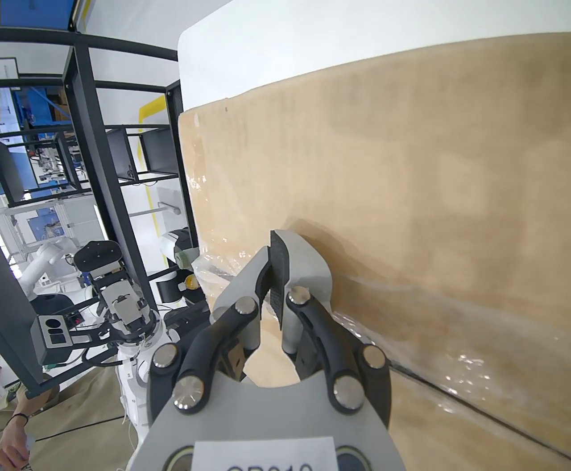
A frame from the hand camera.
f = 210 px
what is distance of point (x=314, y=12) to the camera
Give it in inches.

8.6 inches

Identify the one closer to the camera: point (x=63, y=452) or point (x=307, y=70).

point (x=307, y=70)

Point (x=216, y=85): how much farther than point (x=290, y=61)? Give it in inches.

4.3 inches

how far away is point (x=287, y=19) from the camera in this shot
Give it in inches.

9.5 inches

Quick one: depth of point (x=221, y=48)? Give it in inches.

13.1 inches

